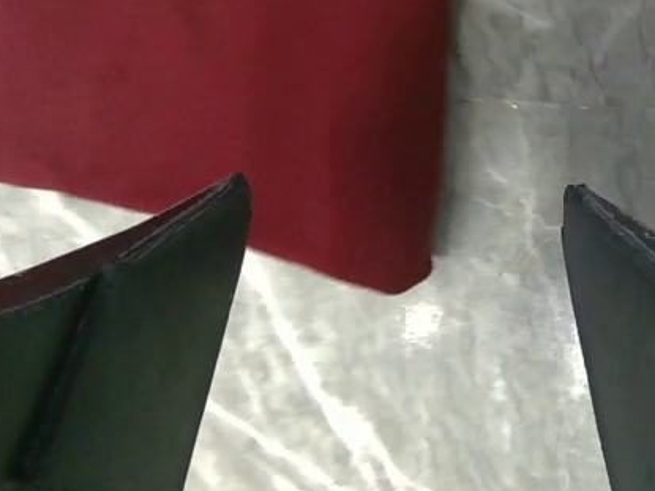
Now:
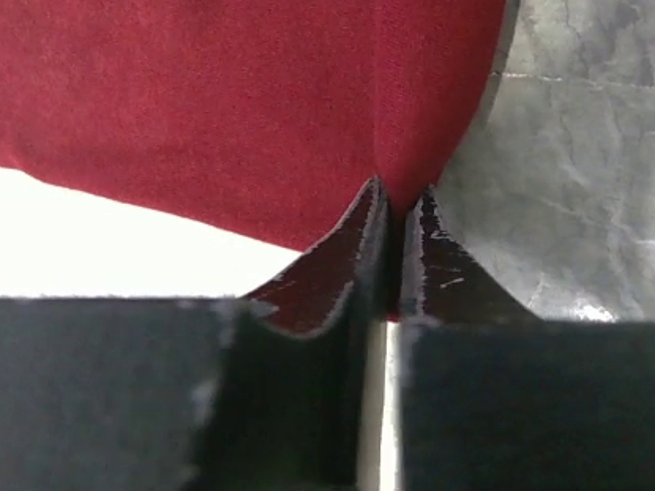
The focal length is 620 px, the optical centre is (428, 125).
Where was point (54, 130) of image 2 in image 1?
[76, 154]
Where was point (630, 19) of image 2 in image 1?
[531, 51]
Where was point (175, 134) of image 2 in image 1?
[179, 154]
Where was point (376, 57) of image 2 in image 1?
[340, 85]
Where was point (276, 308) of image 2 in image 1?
on the gripper
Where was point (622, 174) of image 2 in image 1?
[532, 172]
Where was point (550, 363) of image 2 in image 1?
on the gripper
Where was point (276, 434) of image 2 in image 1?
on the gripper
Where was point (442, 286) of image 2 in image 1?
on the gripper
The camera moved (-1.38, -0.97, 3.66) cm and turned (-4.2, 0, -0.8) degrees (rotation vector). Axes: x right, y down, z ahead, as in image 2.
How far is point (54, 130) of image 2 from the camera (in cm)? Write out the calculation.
Match in image 1: (76, 154)
Lens distortion: small
With the camera's turn undone = (76, 154) rotated by (4.2, 0, 0.8) degrees = (76, 104)
Shift in y = 104 − 130 = -26 px
Pixels from centre = 104 − 125 = -21 px
Depth = (focal length × move down − pixels from centre × move ahead) ÷ shift = (620 × (-0.97) − (-21) × 3.66) ÷ (-26) = (-601.4 − (-76.86)) ÷ (-26) = -524.54 ÷ (-26) = 20.2 cm
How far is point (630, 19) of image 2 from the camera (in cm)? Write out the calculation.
Match in image 1: (531, 51)
Lens distortion: small
With the camera's turn undone = (531, 51) rotated by (4.2, 0, 0.8) degrees = (534, 6)
Shift in x = 534 − 630 = -96 px
Pixels from centre = 534 − 428 = 106 px
Depth = (focal length × move right − pixels from centre × move ahead) ÷ shift = (620 × (-1.38) − 106 × 3.66) ÷ (-96) = (-855.6 − 387.96) ÷ (-96) = -1243.56 ÷ (-96) = 13.0 cm
